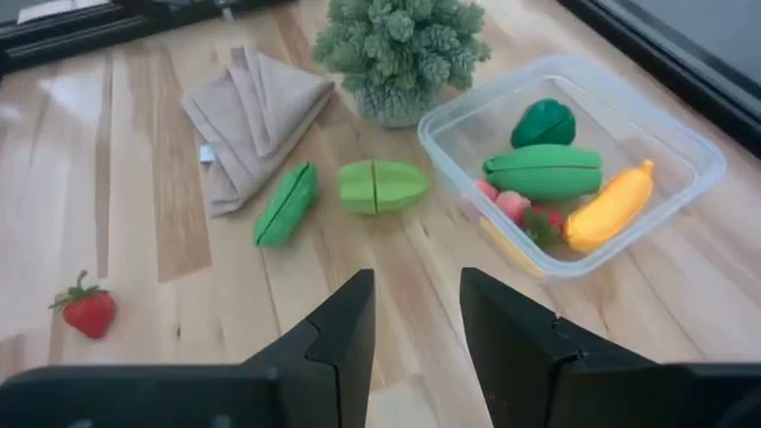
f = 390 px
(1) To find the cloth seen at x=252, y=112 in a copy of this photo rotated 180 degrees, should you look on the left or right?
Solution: right
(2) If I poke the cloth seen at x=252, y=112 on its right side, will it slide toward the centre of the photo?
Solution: no
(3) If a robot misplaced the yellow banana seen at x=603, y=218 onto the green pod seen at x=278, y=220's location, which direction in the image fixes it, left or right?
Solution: right
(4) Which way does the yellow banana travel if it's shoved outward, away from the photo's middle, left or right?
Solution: right
